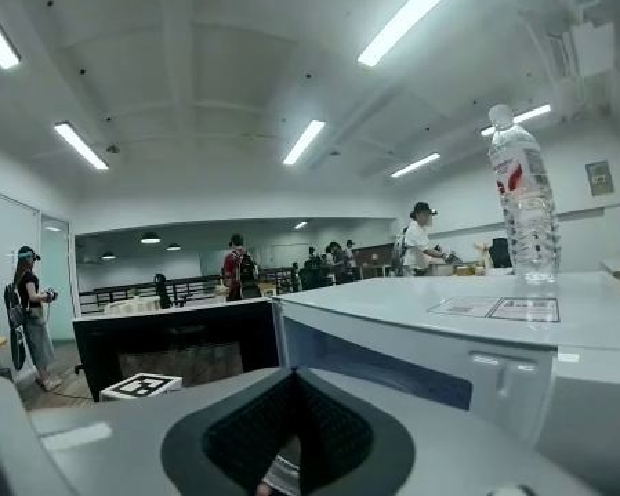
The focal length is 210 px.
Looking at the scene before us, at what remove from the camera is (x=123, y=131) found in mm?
2700

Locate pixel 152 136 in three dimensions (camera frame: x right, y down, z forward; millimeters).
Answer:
(-2793, -2095, 3030)

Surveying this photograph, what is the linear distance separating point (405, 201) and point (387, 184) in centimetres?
73.4

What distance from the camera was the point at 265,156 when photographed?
4.453m

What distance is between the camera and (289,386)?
9.0cm

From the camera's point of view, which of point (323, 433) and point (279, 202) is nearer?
point (323, 433)

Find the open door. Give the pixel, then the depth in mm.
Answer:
[180, 343], 274 mm

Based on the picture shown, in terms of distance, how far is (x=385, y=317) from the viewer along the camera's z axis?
0.520ft

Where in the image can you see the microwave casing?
(519, 362)

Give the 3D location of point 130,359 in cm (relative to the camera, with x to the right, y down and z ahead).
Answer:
(-28.9, 17.4, 24.1)

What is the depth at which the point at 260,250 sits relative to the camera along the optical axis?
476.3 centimetres

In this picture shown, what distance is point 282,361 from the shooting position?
0.329 meters

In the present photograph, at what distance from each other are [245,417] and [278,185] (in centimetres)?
474.2

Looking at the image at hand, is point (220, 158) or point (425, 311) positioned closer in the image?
point (425, 311)

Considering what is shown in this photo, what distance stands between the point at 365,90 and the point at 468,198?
3.516m

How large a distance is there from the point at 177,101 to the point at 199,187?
1.709 metres

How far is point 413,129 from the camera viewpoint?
12.551 ft

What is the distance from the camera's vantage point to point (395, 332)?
143 millimetres

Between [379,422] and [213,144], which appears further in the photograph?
[213,144]

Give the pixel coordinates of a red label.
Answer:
(515, 178)
